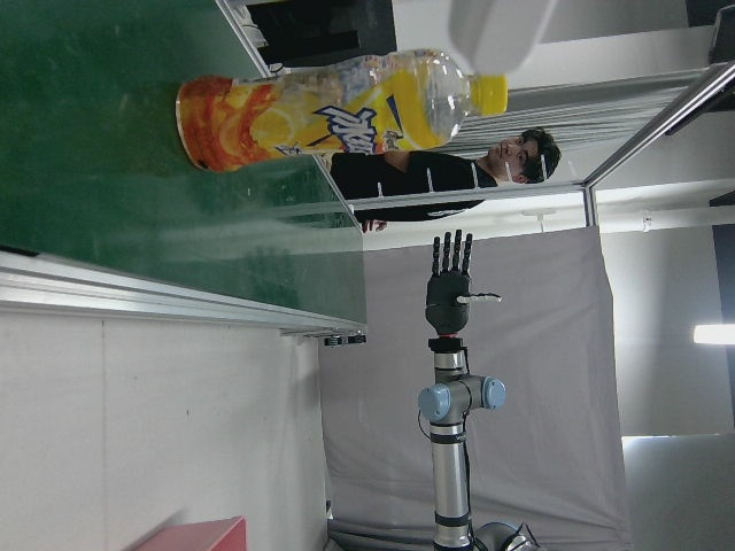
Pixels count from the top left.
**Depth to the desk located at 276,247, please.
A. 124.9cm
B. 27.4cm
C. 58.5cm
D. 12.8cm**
C. 58.5cm

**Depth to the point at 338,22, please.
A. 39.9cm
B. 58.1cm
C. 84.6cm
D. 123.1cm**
D. 123.1cm

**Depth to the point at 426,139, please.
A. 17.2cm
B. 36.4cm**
B. 36.4cm

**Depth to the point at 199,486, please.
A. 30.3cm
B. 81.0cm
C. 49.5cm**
B. 81.0cm

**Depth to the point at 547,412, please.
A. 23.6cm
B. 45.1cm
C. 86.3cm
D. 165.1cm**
D. 165.1cm

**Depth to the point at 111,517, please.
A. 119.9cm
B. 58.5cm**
B. 58.5cm

